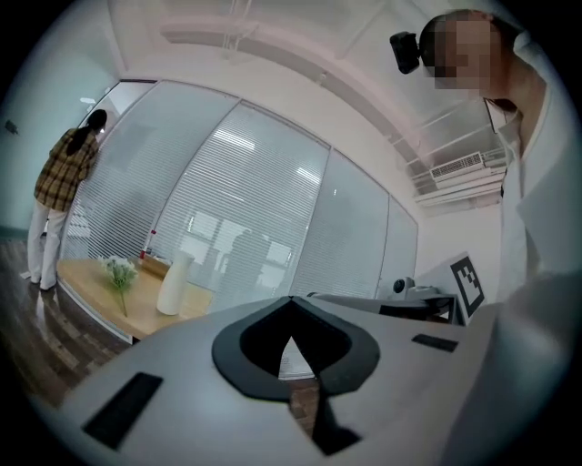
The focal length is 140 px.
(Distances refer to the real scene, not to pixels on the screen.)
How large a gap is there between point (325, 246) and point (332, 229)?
0.17m

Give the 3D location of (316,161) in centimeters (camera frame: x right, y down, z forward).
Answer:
(23.7, -67.3, 122.3)

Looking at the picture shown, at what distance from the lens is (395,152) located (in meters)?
1.92

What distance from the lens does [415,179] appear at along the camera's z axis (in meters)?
2.13

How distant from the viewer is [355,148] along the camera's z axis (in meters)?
1.45

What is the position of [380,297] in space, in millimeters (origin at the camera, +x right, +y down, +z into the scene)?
(1054, 777, 1363)

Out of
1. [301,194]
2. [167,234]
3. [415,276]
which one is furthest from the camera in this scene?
[415,276]

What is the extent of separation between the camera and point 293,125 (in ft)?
3.82

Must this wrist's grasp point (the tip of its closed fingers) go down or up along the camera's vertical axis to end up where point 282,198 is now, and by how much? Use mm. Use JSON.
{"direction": "up", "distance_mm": 310}

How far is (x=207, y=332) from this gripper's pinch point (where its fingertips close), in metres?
0.08

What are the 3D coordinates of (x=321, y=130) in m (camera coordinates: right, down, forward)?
(0.327, -1.101, 1.278)

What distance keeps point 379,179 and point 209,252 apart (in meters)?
2.04

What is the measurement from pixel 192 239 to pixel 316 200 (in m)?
1.00

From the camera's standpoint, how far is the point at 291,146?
114.5 centimetres

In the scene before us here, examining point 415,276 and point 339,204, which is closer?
point 339,204

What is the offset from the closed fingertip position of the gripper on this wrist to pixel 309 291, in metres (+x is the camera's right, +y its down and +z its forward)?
(0.139, 0.431, 0.934)

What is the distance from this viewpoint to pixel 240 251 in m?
0.90

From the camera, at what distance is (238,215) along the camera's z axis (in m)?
0.92

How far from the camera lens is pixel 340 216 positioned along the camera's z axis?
4.061 feet

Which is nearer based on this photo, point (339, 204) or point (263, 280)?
point (263, 280)

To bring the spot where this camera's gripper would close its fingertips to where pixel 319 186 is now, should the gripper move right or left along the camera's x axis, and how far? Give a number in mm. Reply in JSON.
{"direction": "right", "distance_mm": 249}

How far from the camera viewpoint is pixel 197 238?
809 mm

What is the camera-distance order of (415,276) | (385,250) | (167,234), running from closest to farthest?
(167,234), (385,250), (415,276)

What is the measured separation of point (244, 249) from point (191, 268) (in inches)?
15.00

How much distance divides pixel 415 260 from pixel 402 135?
6.716 ft

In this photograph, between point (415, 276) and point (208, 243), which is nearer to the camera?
point (208, 243)

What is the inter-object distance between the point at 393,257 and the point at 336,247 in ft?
3.29
